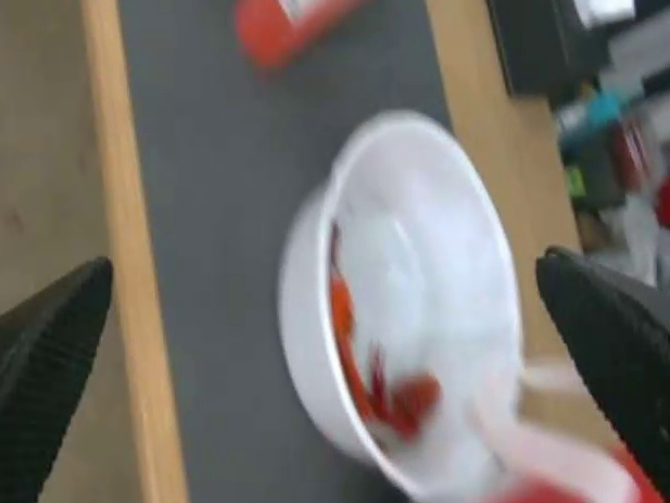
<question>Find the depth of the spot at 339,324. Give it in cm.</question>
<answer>I'd say 45.8 centimeters.</answer>
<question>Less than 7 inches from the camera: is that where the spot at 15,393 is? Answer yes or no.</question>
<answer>Yes</answer>
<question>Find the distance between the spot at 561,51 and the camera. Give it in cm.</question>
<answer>I'd estimate 70.2 centimeters.</answer>
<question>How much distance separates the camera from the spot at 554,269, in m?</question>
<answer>The camera is 0.122 meters from the spot at 554,269.</answer>
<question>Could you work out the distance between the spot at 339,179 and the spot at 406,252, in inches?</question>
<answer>~7.0 inches</answer>
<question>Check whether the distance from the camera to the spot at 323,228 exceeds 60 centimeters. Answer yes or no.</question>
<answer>No</answer>
